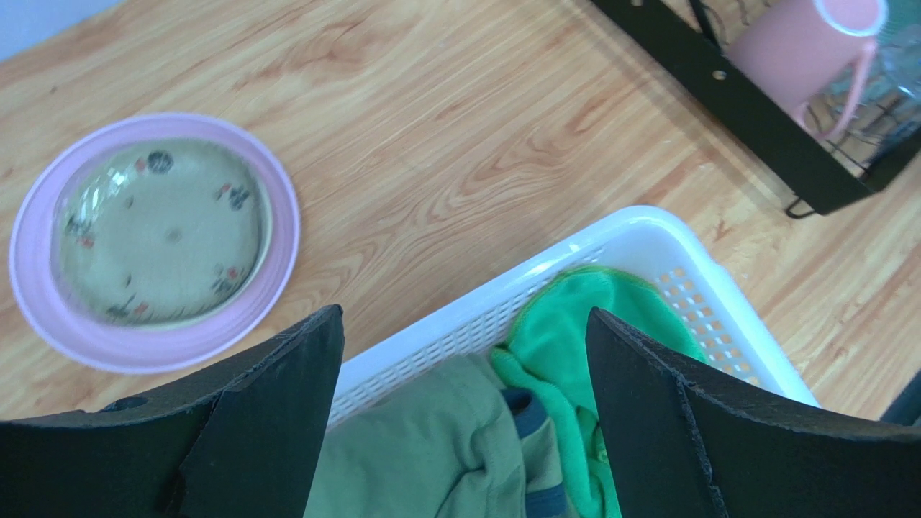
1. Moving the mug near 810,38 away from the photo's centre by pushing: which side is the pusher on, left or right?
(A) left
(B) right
(A) left
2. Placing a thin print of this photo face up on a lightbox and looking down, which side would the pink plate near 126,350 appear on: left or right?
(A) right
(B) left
(B) left
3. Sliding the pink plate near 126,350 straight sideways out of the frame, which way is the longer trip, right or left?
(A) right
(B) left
(A) right
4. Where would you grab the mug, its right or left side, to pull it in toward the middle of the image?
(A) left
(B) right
(A) left
